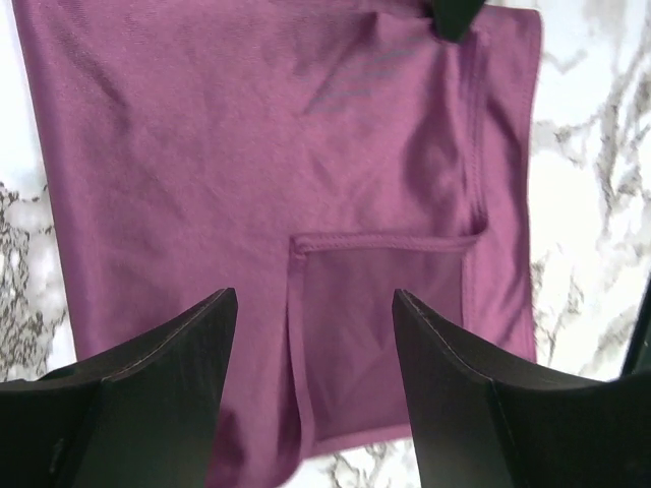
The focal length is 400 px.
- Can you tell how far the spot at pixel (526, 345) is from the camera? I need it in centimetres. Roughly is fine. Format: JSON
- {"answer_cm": 27}
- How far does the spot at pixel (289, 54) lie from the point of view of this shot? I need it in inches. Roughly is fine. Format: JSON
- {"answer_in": 8}
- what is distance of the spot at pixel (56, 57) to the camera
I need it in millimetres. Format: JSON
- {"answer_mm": 166}
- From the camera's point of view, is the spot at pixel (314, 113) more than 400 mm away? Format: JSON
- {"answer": false}
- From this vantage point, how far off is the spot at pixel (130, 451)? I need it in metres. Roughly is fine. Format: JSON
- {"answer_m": 0.07}
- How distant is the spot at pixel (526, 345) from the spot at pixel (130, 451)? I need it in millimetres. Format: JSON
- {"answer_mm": 260}
